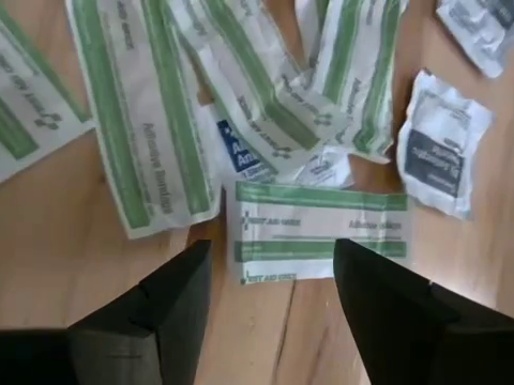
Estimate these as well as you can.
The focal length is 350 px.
Centering the tool tip on the green-striped strip @ (x=321, y=227) calls for a sideways translation of 0.019 m right.
Looking down the gripper's axis, the fingertips are behind the green-striped strip @ (x=321, y=227) by 0.026 m.
